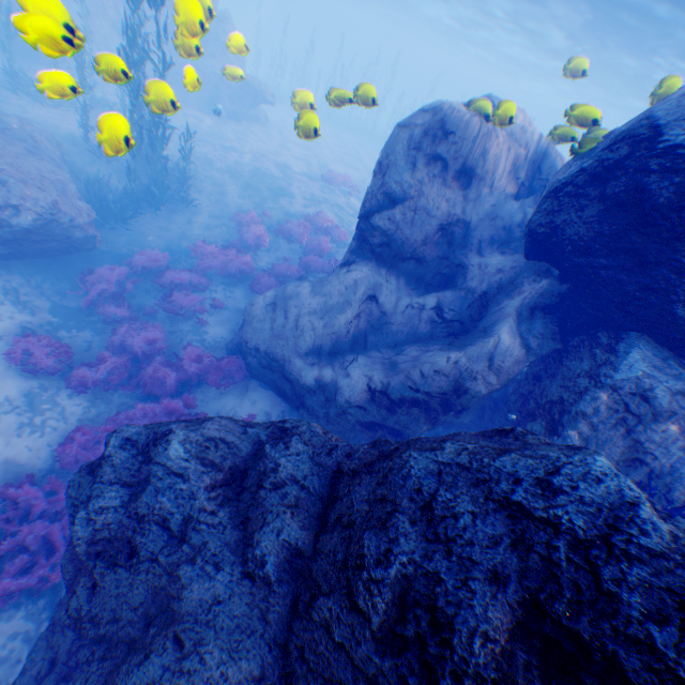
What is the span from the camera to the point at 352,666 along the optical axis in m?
2.50

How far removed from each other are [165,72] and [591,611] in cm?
1653

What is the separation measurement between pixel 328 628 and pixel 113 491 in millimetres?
2964

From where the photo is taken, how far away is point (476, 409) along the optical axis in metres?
8.87

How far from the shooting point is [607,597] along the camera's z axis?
200cm

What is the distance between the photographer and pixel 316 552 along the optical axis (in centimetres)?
314

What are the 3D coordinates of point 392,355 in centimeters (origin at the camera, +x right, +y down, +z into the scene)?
(119, 32, 818)

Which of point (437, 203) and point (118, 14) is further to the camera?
point (118, 14)

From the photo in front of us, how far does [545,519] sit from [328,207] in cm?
1916

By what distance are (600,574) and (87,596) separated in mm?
4800

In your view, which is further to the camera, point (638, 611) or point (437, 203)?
point (437, 203)

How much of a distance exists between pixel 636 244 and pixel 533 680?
542cm

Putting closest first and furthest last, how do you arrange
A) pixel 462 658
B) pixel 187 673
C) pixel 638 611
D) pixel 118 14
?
pixel 638 611, pixel 462 658, pixel 187 673, pixel 118 14

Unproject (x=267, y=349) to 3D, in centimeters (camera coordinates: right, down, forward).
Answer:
(-202, 19, 916)

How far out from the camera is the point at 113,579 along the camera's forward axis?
3.68 meters

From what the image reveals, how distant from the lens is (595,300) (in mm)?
5797

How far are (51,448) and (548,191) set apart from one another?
1147 centimetres

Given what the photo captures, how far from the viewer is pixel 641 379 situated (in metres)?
4.77

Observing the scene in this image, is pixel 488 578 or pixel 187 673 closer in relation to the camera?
pixel 488 578

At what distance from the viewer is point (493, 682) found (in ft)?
6.69

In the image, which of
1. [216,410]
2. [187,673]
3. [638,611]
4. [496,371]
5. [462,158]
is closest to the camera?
[638,611]

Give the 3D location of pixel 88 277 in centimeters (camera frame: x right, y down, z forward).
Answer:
(-822, -209, 1108)

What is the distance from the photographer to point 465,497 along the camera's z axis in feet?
8.73
